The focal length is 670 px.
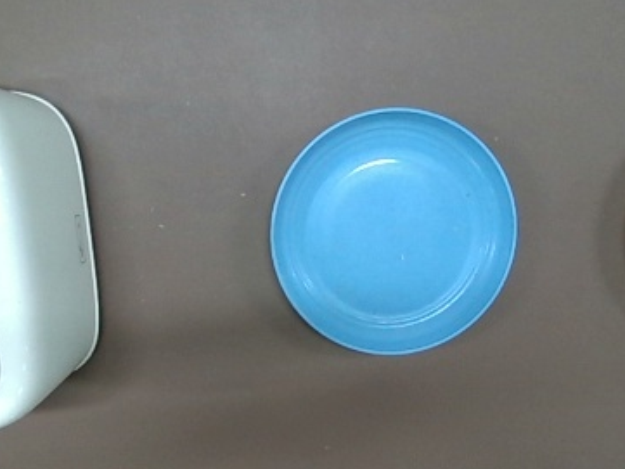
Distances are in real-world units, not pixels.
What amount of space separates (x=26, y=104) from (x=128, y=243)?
0.457 ft

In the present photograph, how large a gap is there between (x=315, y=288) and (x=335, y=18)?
8.53 inches

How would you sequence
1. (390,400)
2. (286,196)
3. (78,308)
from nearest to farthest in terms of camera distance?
(78,308) → (286,196) → (390,400)

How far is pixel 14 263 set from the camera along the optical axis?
1.309ft

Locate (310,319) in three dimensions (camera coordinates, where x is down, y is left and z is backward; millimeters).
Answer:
(71, 2, -552)

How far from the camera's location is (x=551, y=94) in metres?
0.566

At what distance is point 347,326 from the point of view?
56.2 centimetres

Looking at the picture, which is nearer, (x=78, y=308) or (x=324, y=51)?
(x=78, y=308)

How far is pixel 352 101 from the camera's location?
1.829 ft

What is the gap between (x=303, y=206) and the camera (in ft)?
1.818

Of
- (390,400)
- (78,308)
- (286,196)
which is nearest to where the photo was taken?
(78,308)

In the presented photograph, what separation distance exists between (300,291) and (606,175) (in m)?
0.272

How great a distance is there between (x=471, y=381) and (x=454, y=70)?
0.865ft

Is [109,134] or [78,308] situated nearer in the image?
[78,308]

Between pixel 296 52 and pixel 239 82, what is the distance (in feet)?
0.168

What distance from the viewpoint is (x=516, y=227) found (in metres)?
0.575

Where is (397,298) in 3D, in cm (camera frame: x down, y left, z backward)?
(5.5, -7.1, -56.7)

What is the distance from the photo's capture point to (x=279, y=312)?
0.571 meters

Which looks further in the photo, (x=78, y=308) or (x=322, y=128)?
(x=322, y=128)

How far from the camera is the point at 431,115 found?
539 millimetres

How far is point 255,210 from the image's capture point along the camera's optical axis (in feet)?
1.841

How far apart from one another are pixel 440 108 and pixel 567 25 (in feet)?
0.389

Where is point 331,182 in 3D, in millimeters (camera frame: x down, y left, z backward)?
(-41, -15, -555)
